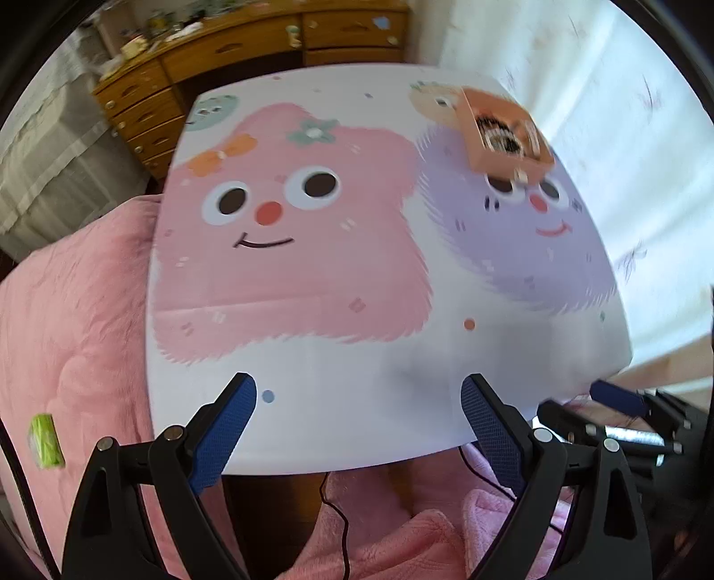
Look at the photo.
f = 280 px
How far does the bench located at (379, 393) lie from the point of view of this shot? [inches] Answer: ~9.8in.
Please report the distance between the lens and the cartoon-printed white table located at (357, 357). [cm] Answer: ~25.8cm.
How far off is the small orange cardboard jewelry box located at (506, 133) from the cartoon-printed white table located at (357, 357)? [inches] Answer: ~15.6in.
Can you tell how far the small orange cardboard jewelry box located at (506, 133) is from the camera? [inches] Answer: ~12.6in.
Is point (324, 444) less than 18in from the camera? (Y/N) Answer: Y.
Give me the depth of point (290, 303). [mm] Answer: ~271mm.
